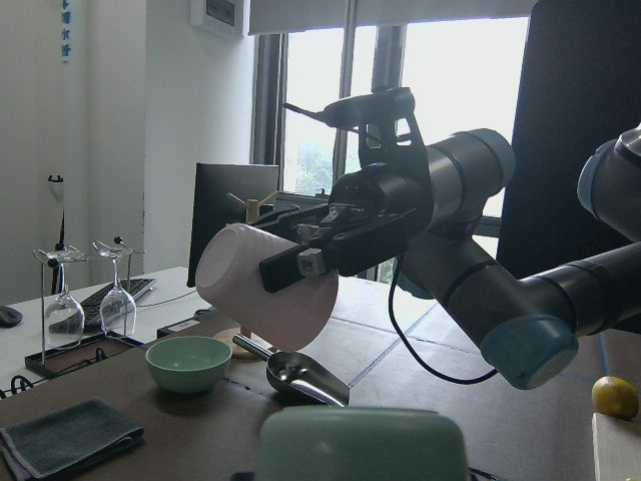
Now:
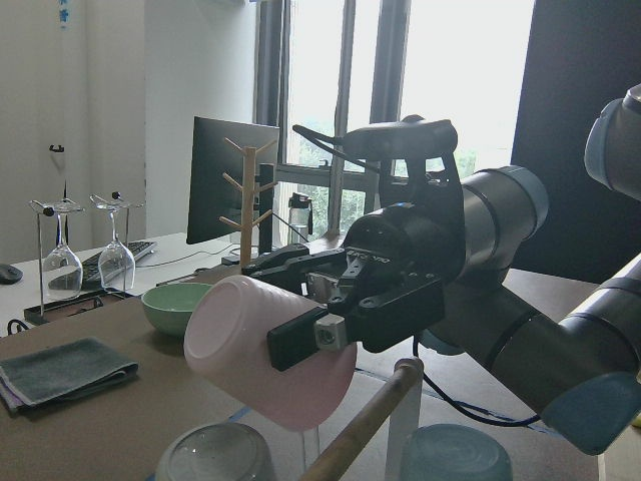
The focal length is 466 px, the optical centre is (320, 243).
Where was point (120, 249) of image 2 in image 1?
[122, 295]
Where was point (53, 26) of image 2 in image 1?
[55, 60]
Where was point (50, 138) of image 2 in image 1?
[49, 170]
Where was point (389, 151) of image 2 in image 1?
moved
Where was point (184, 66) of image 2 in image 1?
[183, 99]
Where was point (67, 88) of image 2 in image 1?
[67, 121]
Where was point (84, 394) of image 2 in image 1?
[91, 463]
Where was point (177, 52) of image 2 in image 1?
[177, 86]
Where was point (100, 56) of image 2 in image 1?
[101, 90]
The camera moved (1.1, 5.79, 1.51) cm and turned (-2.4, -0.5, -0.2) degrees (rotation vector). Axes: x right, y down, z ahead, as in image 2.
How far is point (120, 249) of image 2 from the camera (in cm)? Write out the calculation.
Same point in image 1: (122, 295)
Lens distortion: small
Corrected for the turn = (122, 295) rotated by (2.4, 0.5, 0.2) degrees = (127, 274)
Disparity in y = 274 - 249 = 25 px
Pixels from centre = 274 - 243 = 31 px
Depth = (focal length × move down - pixels from centre × move ahead) / disparity = (466 × 5.79 - 31 × 1.51) / 25 = (2698.14 - 46.81) / 25 = 2651.33 / 25 = 106.1 cm
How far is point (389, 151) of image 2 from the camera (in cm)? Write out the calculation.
Same point in image 1: it moved, so can't triangulate
Depth ≈ 30.8 cm
